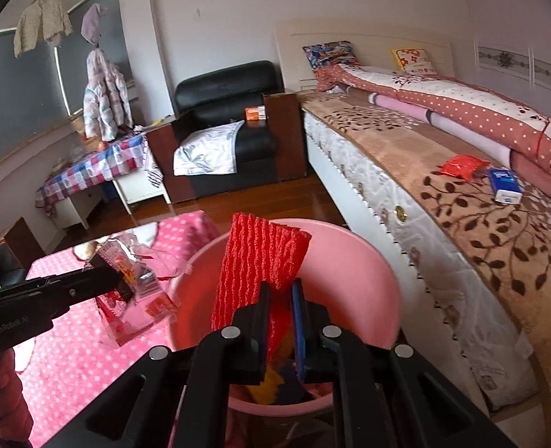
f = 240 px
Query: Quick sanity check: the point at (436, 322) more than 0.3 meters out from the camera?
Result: Yes.
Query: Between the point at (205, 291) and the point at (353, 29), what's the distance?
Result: 2.07 meters.
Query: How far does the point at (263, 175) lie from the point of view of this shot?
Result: 1.42 meters.
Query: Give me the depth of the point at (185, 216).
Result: 0.38 meters.
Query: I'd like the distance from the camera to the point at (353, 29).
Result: 1.33 meters.
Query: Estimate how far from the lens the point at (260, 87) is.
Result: 1.55 meters.
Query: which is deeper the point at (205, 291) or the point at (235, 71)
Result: The point at (235, 71).
